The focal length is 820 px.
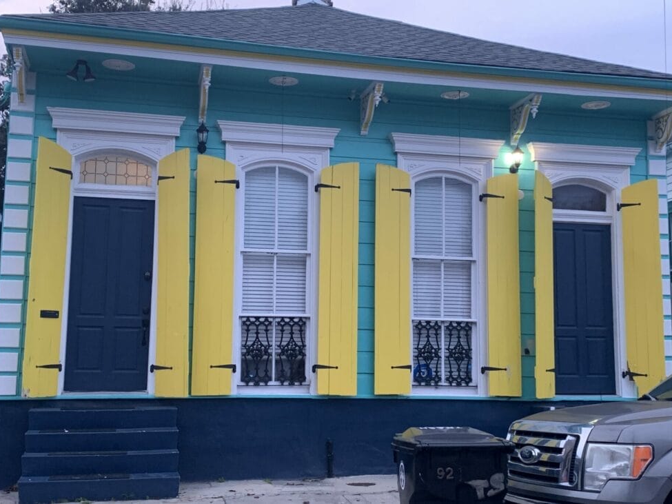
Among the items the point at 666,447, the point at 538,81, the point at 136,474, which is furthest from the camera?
the point at 538,81

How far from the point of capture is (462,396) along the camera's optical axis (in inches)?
365

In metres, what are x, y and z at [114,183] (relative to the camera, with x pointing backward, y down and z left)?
(-8.84, -0.73, 2.38)

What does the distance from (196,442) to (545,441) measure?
4.11 metres

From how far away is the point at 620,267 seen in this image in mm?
9845

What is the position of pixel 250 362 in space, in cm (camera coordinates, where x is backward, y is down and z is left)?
(-887, 119, 92)

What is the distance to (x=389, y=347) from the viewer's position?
355 inches

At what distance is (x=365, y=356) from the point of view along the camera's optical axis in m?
9.06

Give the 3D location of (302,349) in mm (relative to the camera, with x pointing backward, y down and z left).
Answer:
(-9000, 1070, 362)

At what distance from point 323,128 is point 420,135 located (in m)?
1.14

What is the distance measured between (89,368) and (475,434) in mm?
4517

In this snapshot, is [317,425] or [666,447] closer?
[666,447]

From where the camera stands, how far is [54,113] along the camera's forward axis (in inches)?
337

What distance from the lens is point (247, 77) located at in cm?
884

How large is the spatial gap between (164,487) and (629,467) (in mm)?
4375

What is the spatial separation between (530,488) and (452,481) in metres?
0.71

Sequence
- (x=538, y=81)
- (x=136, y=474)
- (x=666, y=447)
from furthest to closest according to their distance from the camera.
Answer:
1. (x=538, y=81)
2. (x=136, y=474)
3. (x=666, y=447)

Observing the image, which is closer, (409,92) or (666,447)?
(666,447)

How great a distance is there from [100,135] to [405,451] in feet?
16.6

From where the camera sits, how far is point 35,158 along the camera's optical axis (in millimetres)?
8507

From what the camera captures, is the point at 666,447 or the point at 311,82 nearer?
the point at 666,447

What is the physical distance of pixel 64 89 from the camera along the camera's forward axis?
8.66 meters

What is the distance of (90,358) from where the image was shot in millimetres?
8522
